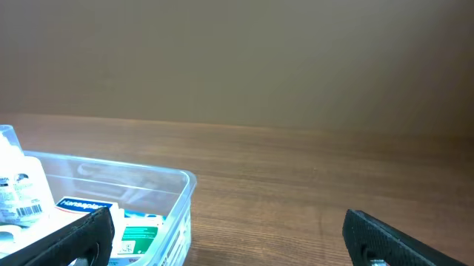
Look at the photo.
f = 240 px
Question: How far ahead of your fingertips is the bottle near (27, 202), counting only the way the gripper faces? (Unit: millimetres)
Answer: 157

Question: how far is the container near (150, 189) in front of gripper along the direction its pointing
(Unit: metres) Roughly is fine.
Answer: 0.17

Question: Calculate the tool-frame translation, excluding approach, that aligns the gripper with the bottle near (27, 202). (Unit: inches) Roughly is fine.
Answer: left by 10; down by 5

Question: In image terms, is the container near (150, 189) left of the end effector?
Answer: Yes.

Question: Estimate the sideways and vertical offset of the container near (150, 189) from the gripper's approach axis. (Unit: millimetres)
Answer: left by 108; down by 121

